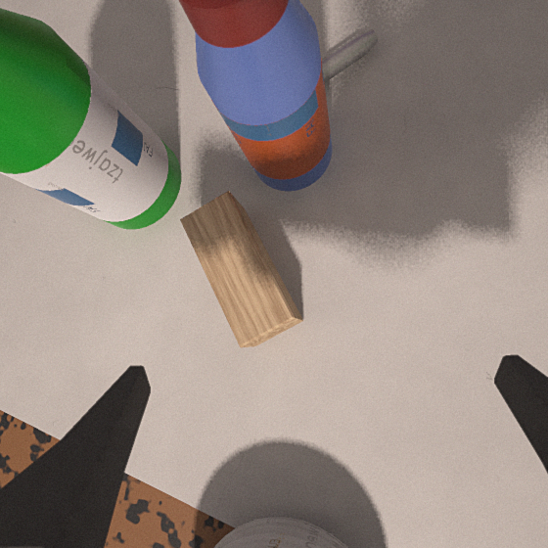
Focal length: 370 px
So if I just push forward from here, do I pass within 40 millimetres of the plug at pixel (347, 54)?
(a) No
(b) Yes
(a)
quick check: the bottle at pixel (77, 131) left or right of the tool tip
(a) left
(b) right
(a)
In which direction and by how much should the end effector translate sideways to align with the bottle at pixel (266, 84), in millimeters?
Left 15 millimetres.
